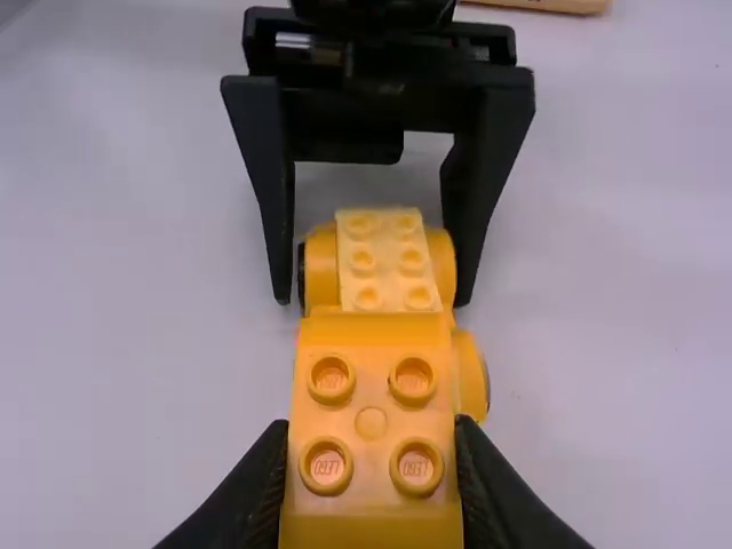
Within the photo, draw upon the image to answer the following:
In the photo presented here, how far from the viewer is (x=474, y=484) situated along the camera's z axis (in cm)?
7.0

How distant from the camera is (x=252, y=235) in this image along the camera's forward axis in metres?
0.209

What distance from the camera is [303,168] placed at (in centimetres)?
24.1

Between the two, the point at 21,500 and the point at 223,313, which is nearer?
the point at 21,500

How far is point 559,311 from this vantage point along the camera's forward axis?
0.195m

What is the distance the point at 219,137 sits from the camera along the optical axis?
0.829 feet

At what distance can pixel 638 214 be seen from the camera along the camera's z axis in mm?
238

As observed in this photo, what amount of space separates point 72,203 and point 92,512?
14.6 cm

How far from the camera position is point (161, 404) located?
15.7 centimetres

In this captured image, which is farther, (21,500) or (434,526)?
(21,500)

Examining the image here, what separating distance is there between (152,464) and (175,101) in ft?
0.713

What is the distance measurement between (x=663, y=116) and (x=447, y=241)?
9.62 inches

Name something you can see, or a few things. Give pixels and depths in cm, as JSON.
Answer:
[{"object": "four-stud block", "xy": [371, 396], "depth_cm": 8.7}]

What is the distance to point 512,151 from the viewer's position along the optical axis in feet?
0.521

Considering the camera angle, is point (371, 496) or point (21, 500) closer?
point (371, 496)

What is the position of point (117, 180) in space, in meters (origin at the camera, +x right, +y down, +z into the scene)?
(-0.127, -0.051, 0.226)

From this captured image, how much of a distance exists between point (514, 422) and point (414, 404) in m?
0.093

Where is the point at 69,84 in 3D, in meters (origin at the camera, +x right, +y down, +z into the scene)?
(-0.185, -0.122, 0.276)
